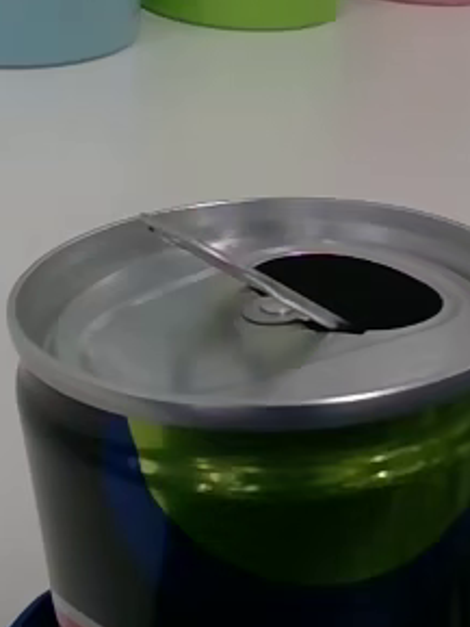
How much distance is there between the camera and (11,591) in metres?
0.199

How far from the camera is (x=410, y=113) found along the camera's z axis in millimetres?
454

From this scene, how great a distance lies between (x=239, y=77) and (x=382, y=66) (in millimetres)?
94

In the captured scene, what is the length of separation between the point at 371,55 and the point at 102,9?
16.8 cm

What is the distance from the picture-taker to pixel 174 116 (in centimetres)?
43.2

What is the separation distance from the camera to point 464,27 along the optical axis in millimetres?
600

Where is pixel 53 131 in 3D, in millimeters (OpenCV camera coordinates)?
(-85, -86, 408)

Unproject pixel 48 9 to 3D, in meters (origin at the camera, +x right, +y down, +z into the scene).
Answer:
(-0.099, -0.162, 0.460)

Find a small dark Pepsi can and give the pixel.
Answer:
(280, 476)

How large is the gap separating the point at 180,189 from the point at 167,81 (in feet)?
0.427

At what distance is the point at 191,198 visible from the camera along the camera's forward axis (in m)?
0.359

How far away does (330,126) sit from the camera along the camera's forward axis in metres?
0.433

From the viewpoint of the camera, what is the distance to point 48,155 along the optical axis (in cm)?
38.8

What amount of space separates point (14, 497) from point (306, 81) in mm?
334

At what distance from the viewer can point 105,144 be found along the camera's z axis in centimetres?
40.0
